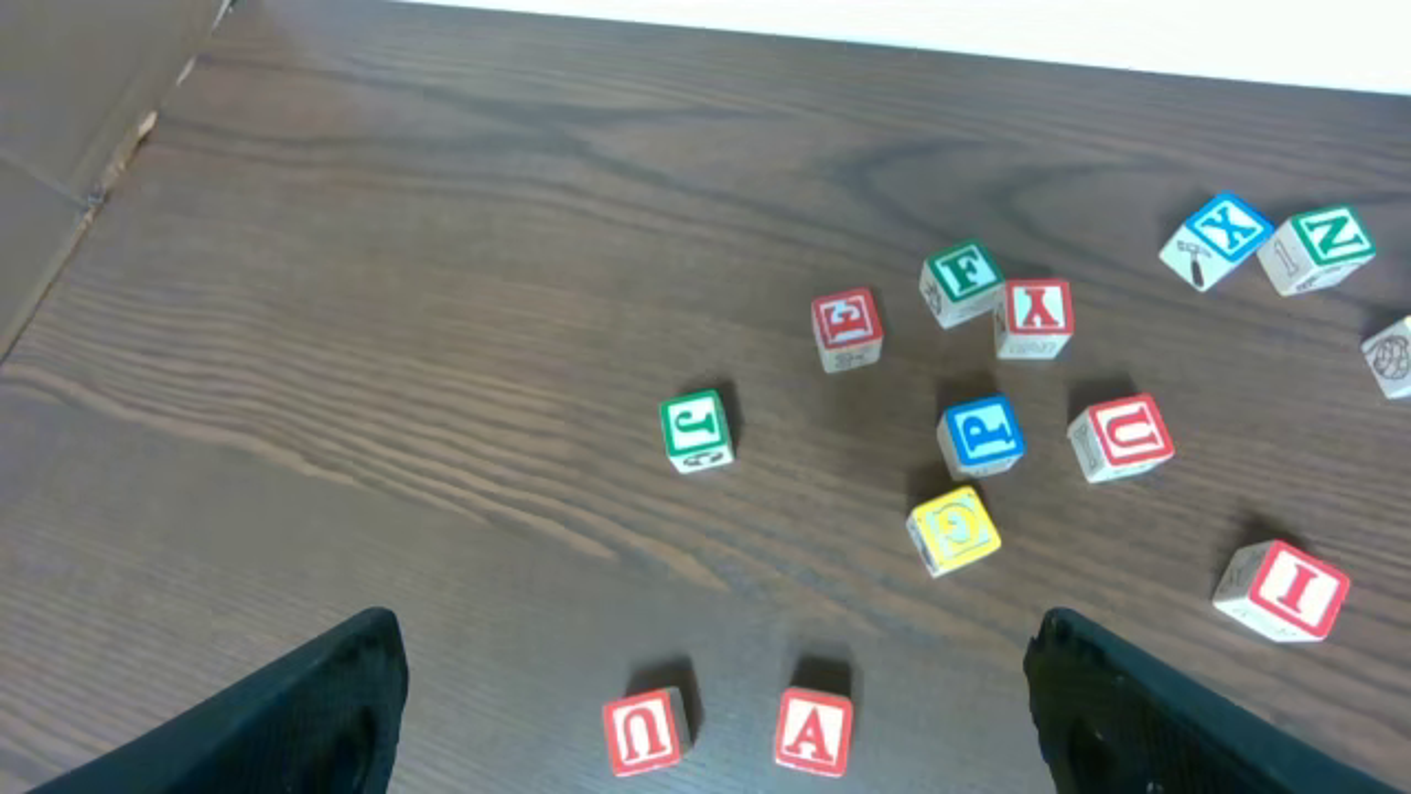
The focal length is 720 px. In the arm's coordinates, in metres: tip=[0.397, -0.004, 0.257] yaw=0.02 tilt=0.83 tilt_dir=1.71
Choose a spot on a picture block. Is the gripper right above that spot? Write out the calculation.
Picture block: at (845, 312)
Where the gripper would land: (777, 669)
Gap right in the picture ~ 0.040 m
Gap up in the picture ~ 0.170 m
Picture right, in the arm's axes = (cos(yaw), sin(yaw)) = (cos(0.02), sin(0.02)) = (1.000, 0.020)
Picture up, in the arm's axes = (-sin(yaw), cos(yaw)) = (-0.020, 1.000)
Move = gap right * picture right + gap up * picture up = 0.040 * (1.000, 0.020) + 0.170 * (-0.020, 1.000) = (0.037, 0.171) m
Goal = tip + move = (0.397, -0.004) + (0.037, 0.171) = (0.434, 0.167) m
Length of the move = sqrt(0.037**2 + 0.171**2) = 0.175 m
Lined up (within 0.02 m)? 0.175 >= 0.02, so no
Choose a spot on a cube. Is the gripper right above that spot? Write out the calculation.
Cube: at (1319, 245)
Where the gripper would land: (777, 669)
Gap right in the picture ~ 0.266 m
Gap up in the picture ~ 0.190 m
Picture right, in the arm's axes = (cos(yaw), sin(yaw)) = (cos(0.02), sin(0.02)) = (1.000, 0.020)
Picture up, in the arm's axes = (-sin(yaw), cos(yaw)) = (-0.020, 1.000)
Move = gap right * picture right + gap up * picture up = 0.266 * (1.000, 0.020) + 0.190 * (-0.020, 1.000) = (0.262, 0.195) m
Goal = tip + move = (0.397, -0.004) + (0.262, 0.195) = (0.659, 0.191) m
Length of the move = sqrt(0.262**2 + 0.195**2) = 0.327 m
Lined up (within 0.02 m)? 0.327 >= 0.02, so no
